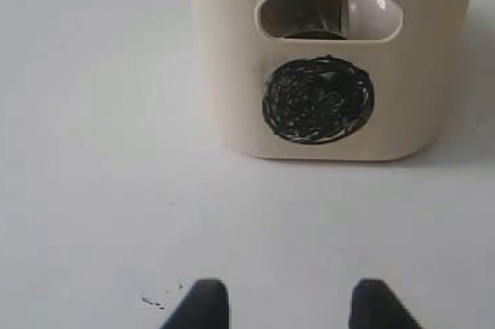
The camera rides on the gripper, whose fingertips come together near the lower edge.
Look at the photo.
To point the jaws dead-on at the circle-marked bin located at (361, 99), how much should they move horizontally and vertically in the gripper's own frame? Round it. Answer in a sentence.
Go 5 cm to the right and 4 cm down.

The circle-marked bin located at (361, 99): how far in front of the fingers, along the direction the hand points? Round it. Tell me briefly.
Close to 28 cm.

